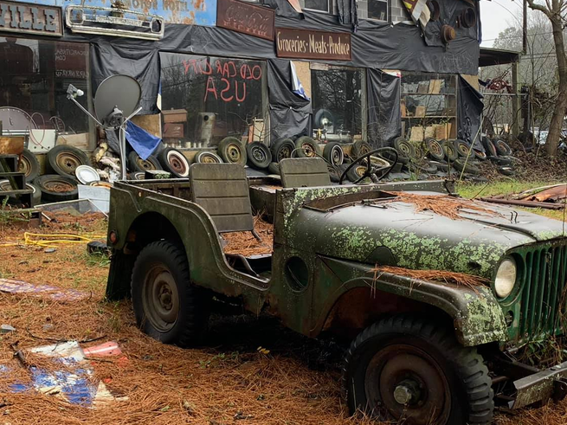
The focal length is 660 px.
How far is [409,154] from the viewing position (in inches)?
728

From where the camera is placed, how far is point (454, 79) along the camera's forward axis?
2077cm

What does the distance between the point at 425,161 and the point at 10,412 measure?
1626 centimetres

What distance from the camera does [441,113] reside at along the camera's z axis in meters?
20.5

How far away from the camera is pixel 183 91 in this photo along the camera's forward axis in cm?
1439

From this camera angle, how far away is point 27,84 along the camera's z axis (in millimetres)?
12235

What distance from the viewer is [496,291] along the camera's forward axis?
123 inches

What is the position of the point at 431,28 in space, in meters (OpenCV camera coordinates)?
(4.50, -5.58, 19.74)

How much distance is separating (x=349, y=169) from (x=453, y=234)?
5.81ft

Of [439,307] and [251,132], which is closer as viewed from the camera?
[439,307]

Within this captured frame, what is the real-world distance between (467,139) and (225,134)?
9192 millimetres

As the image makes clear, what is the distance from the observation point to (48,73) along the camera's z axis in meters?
12.5

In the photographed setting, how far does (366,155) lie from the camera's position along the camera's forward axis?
4.97 m

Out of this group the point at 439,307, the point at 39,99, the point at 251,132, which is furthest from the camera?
the point at 251,132

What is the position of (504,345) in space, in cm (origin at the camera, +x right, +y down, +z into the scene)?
(110, 66, 325)

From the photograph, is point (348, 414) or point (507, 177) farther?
point (507, 177)

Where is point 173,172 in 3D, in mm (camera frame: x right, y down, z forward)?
(-2208, -812, 13463)

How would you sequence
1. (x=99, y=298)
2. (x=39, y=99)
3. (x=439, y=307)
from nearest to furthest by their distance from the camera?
(x=439, y=307)
(x=99, y=298)
(x=39, y=99)

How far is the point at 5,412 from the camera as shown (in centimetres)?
374

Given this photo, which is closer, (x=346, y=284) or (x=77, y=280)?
(x=346, y=284)

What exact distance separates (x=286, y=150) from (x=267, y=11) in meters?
3.31

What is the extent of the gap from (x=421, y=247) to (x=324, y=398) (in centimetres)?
120

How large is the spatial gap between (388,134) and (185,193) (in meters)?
13.4
